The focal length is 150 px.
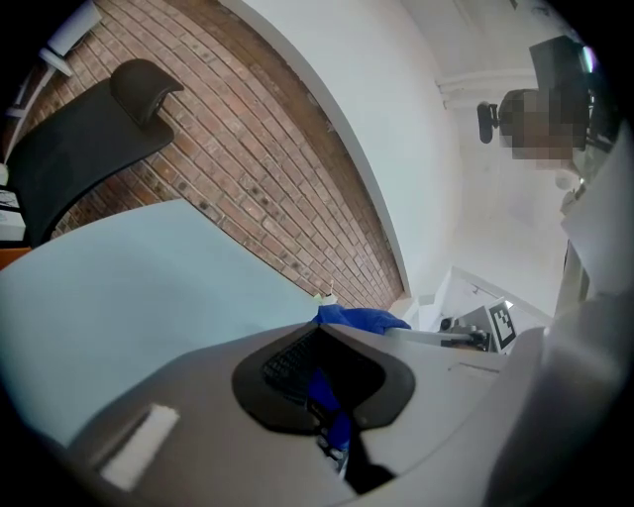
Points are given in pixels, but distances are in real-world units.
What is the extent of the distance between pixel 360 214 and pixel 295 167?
1.585 feet

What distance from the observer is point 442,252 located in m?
1.580

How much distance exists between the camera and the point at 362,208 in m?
0.885

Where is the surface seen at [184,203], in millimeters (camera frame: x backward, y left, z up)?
(-407, 460, 169)

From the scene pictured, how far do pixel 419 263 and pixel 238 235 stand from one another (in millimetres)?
1528

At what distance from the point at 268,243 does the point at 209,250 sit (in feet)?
1.070

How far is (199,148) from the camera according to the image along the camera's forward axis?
394 millimetres

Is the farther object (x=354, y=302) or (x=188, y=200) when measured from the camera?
(x=354, y=302)

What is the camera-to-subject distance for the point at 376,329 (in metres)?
0.140

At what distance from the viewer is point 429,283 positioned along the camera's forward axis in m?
1.647

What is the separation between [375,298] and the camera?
1398 mm

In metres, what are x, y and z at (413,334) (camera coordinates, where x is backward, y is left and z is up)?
(-0.128, -0.100, -0.086)

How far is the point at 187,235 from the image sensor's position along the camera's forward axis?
303 millimetres

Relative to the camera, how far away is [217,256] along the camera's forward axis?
363 mm

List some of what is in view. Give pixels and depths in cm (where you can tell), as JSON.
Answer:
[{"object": "keys", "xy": [338, 459]}, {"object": "cloth", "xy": [362, 318], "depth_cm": 15.6}]

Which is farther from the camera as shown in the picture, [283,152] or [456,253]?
[456,253]

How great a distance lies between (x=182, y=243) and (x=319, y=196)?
23.72 inches

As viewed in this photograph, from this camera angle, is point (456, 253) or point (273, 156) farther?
point (456, 253)
